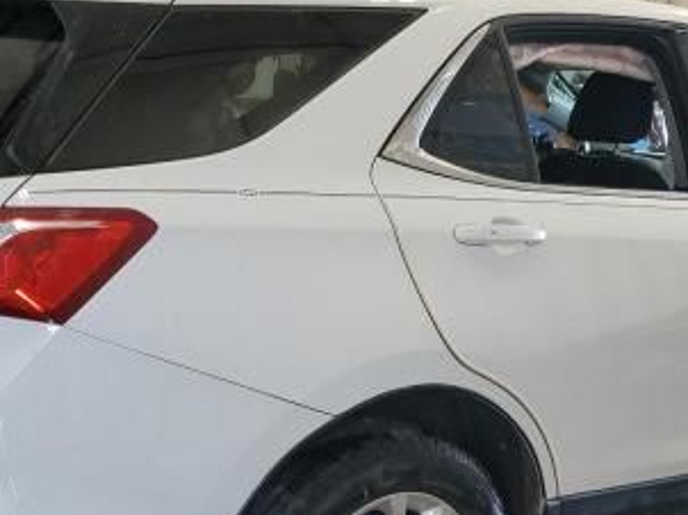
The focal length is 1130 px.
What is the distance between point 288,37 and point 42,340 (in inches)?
30.8

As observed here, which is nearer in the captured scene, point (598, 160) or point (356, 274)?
point (356, 274)

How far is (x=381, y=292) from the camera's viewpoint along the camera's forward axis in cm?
212

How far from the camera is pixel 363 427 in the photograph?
2189mm

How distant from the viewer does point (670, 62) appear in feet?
9.32

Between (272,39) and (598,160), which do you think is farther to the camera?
(598,160)

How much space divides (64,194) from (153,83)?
291mm

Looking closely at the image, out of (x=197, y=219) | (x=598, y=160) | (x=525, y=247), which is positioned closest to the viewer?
(x=197, y=219)

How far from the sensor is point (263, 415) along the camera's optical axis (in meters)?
1.99

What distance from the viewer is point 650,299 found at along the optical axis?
8.34 ft

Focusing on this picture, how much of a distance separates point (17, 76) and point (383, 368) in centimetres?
86

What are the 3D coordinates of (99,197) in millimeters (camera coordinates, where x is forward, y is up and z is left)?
(1910, 99, 406)

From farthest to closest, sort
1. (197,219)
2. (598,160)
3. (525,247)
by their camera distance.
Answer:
(598,160), (525,247), (197,219)

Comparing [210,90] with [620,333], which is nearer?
[210,90]

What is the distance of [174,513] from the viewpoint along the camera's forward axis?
76.5 inches

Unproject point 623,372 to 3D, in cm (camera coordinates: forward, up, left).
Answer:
(252, -26, -63)

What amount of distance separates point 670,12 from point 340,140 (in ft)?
3.89

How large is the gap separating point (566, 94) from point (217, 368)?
4.56 feet

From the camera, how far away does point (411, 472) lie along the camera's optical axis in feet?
7.24

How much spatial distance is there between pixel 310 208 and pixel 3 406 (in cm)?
64

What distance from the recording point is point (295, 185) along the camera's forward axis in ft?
6.85

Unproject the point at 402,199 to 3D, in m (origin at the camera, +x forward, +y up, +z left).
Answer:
(2.20, 0.11, -0.11)

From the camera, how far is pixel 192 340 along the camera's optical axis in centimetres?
192
